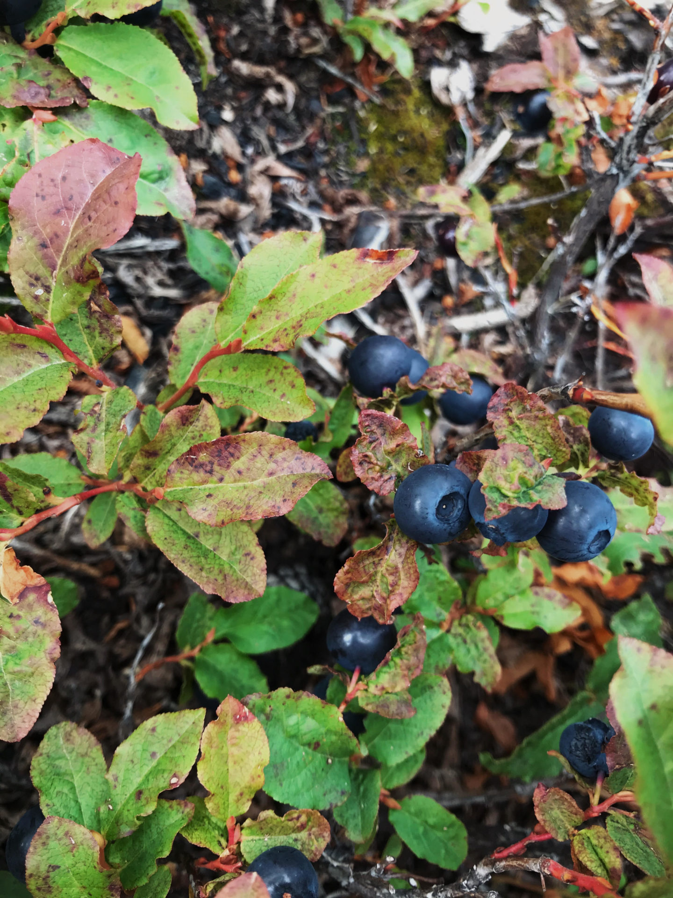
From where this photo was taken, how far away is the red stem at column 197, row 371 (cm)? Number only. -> 11.2
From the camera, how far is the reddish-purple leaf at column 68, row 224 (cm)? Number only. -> 9.7
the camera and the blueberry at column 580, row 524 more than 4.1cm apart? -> Yes.
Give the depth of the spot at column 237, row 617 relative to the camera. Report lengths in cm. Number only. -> 14.0
